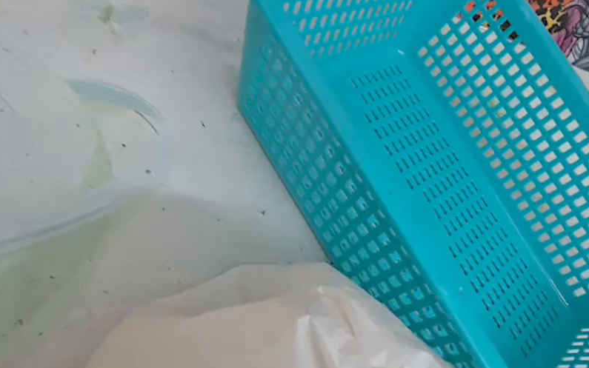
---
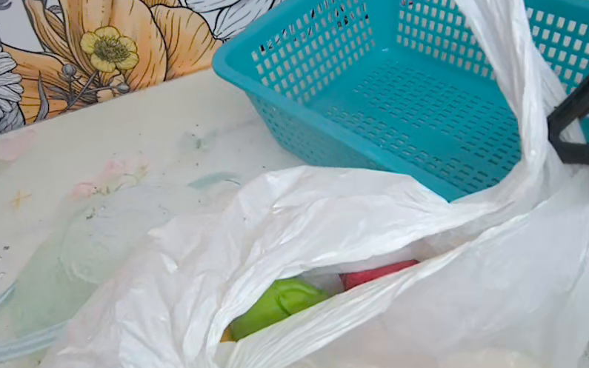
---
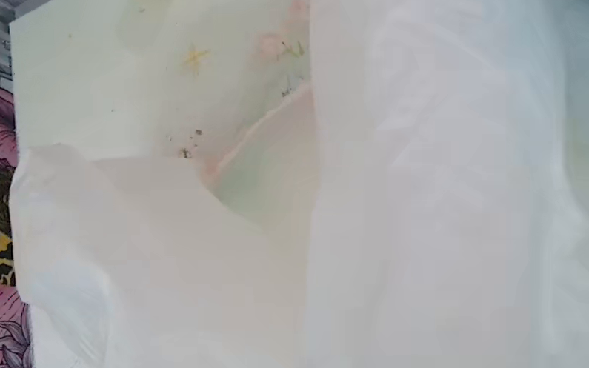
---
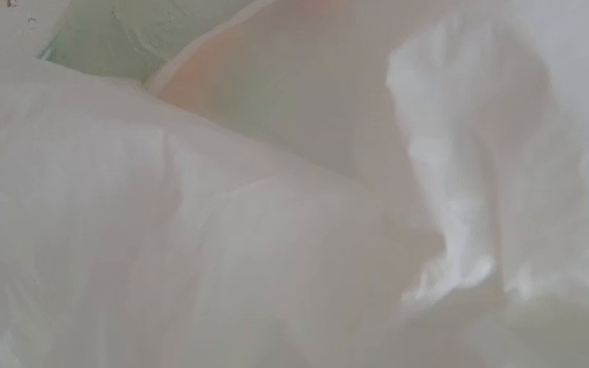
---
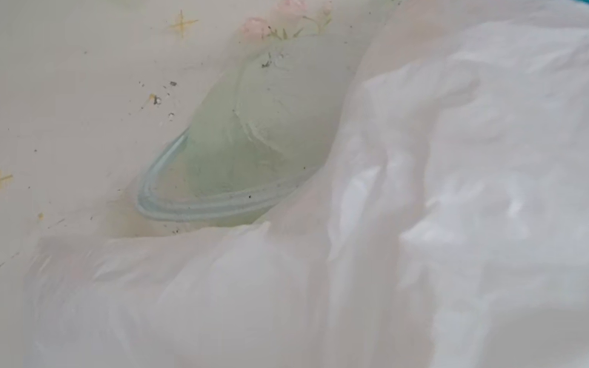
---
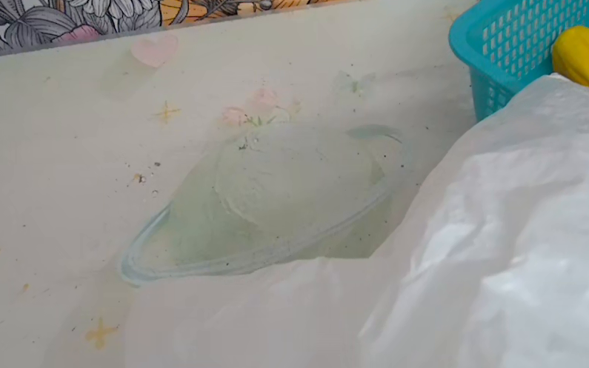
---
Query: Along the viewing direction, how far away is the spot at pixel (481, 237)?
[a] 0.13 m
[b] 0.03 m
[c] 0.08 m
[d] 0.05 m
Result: [c] 0.08 m
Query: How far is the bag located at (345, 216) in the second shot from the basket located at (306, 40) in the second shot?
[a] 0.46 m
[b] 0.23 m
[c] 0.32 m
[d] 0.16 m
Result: [c] 0.32 m
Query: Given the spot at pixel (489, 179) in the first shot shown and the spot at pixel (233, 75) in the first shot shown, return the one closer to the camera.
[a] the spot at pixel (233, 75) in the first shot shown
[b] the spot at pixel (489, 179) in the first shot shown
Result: [a] the spot at pixel (233, 75) in the first shot shown
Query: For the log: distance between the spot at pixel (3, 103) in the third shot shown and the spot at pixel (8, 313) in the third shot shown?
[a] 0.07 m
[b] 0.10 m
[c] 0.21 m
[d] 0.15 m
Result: [c] 0.21 m
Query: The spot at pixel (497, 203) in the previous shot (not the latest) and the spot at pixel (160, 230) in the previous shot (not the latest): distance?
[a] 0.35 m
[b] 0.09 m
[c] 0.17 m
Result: [a] 0.35 m
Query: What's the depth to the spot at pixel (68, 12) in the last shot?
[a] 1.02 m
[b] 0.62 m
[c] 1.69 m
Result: [b] 0.62 m
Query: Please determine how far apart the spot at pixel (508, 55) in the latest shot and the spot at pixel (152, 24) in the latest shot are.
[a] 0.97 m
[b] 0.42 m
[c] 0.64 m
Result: [b] 0.42 m
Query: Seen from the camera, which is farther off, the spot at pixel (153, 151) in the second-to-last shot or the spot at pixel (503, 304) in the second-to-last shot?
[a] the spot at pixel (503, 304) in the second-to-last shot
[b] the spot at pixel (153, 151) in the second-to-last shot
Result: [b] the spot at pixel (153, 151) in the second-to-last shot
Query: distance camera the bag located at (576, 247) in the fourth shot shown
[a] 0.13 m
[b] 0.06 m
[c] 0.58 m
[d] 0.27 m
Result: [b] 0.06 m
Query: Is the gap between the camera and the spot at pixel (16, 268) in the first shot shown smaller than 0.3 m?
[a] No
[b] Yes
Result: [b] Yes
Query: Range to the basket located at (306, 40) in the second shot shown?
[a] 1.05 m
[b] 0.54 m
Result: [b] 0.54 m
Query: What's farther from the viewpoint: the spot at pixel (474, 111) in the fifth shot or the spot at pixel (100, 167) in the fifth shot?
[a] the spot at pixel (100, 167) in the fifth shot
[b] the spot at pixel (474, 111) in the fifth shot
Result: [a] the spot at pixel (100, 167) in the fifth shot
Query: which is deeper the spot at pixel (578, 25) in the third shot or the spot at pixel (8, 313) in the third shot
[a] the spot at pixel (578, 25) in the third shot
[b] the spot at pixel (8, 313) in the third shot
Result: [b] the spot at pixel (8, 313) in the third shot
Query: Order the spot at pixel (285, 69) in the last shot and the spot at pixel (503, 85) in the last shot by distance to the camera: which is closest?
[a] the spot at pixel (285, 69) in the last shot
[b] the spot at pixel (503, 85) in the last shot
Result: [b] the spot at pixel (503, 85) in the last shot
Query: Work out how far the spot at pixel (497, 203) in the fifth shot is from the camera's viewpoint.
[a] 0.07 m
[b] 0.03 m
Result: [a] 0.07 m
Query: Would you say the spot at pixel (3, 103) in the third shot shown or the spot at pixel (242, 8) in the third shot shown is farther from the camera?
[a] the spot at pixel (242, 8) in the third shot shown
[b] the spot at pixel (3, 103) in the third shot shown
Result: [b] the spot at pixel (3, 103) in the third shot shown
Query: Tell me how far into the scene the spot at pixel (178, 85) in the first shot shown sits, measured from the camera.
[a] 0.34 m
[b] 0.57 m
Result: [a] 0.34 m
